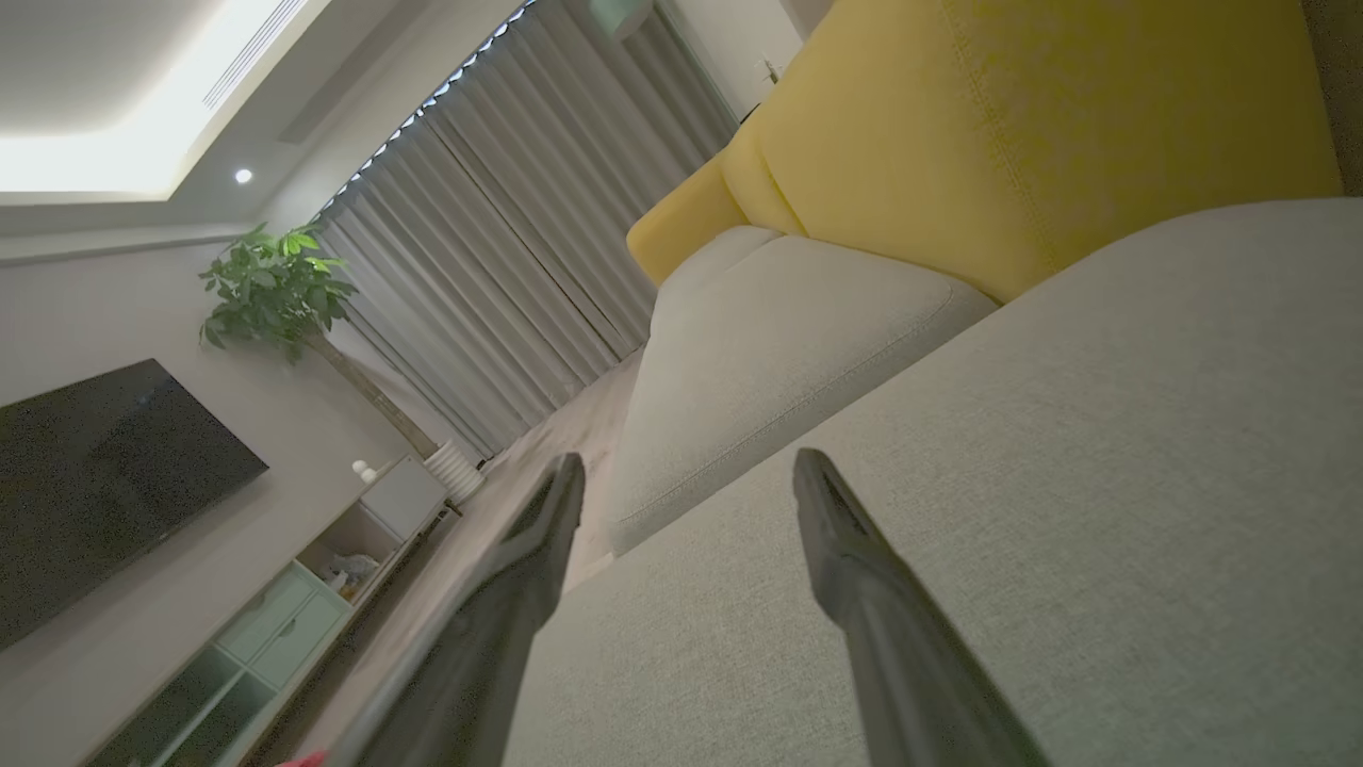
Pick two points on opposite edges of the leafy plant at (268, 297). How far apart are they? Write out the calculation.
Real size ≈ 76.1 cm
Opposite edges: (216, 345), (321, 251)
Size in the image = √((321 − 216)² + (345 − 251)²) = 141 px
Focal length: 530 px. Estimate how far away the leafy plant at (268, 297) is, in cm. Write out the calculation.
Distance from the camera = focal length × real size / size in the image = 530 × 76.1 / 141 = 286.0 cm
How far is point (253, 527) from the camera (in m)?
2.394
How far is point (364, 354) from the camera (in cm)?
368.8
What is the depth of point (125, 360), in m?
2.292
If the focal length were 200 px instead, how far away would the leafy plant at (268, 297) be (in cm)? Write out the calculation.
Distance from the camera = focal length × real size / size in the image = 200 × 76.1 / 141 = 107.9 cm
